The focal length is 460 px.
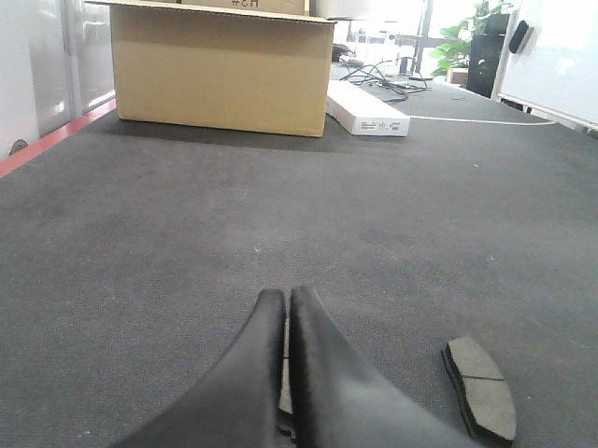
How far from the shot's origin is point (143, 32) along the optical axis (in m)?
0.94

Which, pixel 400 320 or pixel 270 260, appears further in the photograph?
pixel 270 260

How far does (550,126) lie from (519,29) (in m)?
0.52

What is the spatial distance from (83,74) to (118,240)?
0.74m

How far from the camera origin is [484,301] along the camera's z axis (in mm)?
464

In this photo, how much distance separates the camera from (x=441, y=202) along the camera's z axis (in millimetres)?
715

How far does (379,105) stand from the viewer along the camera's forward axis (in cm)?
120.0

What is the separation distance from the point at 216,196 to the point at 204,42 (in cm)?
43.5

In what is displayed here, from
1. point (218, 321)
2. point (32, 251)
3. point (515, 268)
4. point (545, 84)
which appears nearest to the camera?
point (218, 321)

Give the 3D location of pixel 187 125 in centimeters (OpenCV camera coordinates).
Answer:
(-22.4, -17.7, 103.9)

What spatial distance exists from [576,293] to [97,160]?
2.312 ft

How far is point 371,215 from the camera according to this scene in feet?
2.11

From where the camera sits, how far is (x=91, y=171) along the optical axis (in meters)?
0.72

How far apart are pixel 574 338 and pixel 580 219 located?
342mm

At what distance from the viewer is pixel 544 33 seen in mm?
1566

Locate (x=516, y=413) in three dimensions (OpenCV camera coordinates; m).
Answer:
(0.165, 0.151, 0.334)

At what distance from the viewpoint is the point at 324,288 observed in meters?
0.46

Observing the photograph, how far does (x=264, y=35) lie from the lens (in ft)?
3.10

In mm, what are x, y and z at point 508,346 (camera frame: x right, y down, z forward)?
(192, 124, 401)

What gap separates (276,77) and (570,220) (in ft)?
1.99

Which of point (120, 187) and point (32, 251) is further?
point (120, 187)

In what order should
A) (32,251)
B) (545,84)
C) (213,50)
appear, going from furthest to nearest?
(545,84) > (213,50) > (32,251)

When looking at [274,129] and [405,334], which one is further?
[274,129]
